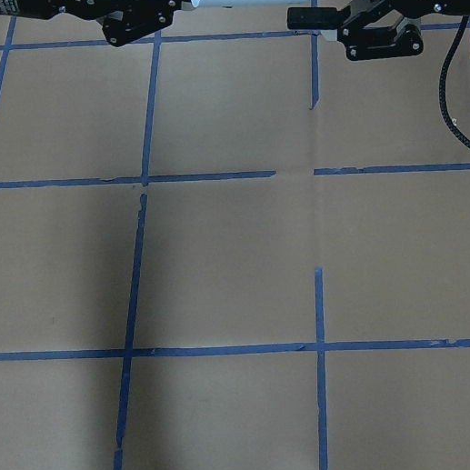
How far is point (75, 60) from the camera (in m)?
0.988
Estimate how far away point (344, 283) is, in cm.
81.9
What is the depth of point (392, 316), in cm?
79.6
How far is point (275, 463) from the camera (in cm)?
73.3
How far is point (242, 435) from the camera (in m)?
0.747
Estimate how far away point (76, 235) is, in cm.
86.4
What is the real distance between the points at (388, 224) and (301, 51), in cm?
30.7
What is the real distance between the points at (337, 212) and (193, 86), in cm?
29.5
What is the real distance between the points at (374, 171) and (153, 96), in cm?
34.9
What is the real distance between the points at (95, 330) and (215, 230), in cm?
19.7
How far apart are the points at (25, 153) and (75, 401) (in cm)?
36.4
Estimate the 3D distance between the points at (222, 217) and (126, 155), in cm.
17.4
